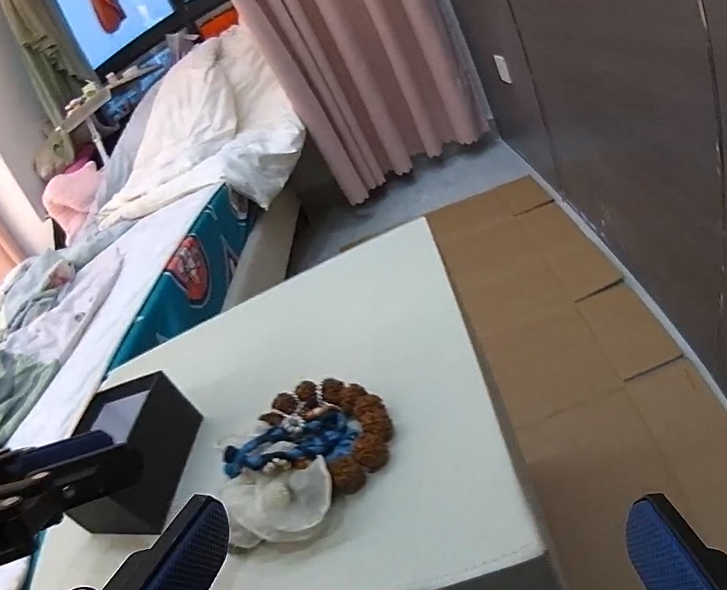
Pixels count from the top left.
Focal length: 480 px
[request] Can you measure the spot at pixel 91,78 to the spot at pixel 417,25 (meters)?
[reply] About 1.84 metres.
[request] Let me know how far beyond the spot at pixel 250,95 the spot at pixel 91,78 sits along the viewing direction. Use meters.
[reply] About 0.46 metres.
[request] How far is the spot at pixel 532,560 from me, looking through this camera (meters)?
[reply] About 0.17 metres.
[request] What distance separates the spot at pixel 110,115 from the camera (meters)?
[reply] About 2.35 metres.
[request] What depth would a depth sensor at the camera report for the spot at pixel 714,577 (meters)?
[reply] About 0.06 metres.
[request] Give me the range from the camera to the spot at pixel 494,219. Use meters.
[reply] About 1.35 metres.
